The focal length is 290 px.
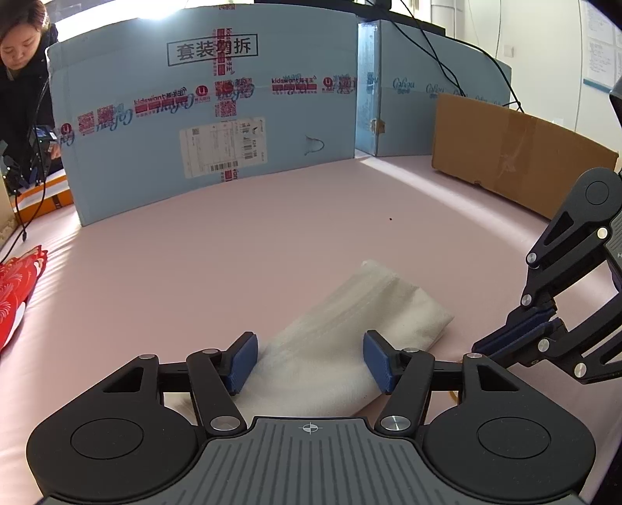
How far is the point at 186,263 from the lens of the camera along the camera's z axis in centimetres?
24.4

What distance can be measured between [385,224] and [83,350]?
0.301 metres

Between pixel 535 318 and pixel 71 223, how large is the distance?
21.83 inches

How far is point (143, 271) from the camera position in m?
0.235

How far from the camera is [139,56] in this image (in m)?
0.249

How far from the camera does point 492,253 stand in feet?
0.837

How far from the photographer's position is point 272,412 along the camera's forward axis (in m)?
0.110

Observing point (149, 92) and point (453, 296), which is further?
point (149, 92)

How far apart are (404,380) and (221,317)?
144 millimetres

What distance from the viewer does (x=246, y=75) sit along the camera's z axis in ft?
1.105

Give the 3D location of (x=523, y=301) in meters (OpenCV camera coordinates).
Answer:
(0.119, 0.018, 0.133)

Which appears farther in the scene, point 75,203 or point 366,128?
point 366,128

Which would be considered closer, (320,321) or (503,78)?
(320,321)

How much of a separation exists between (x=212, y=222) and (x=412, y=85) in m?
0.452

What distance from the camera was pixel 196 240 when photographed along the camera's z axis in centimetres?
27.7

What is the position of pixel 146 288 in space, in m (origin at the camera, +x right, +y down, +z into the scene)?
(-0.139, 0.016, 0.216)

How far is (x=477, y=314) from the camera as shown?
189mm

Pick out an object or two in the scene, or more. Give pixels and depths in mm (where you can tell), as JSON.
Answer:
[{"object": "tall blue cardboard box", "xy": [210, 116], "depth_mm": 347}, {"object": "brown carton", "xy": [505, 155], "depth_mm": 337}, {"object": "white shopping bag", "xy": [350, 310], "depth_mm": 152}, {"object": "pink tabletop", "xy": [253, 241], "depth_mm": 272}, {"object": "red paper cutting", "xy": [15, 295]}, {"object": "person", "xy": [23, 78]}]
